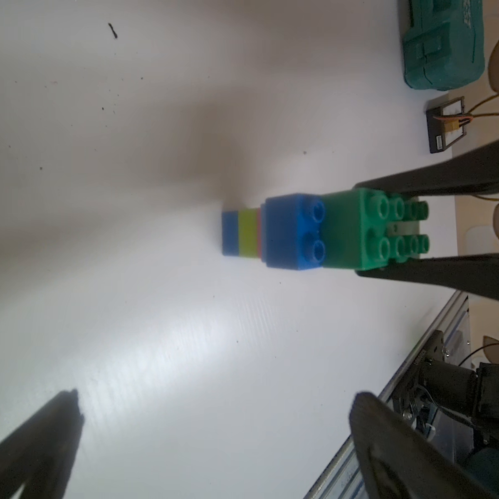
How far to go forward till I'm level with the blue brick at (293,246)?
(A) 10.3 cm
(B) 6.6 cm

B

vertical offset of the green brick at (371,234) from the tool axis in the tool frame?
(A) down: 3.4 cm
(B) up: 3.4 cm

B

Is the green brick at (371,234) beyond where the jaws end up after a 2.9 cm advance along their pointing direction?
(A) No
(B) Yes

B

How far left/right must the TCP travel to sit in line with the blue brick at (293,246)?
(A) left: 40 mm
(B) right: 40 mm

B

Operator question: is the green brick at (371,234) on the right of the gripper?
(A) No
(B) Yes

B

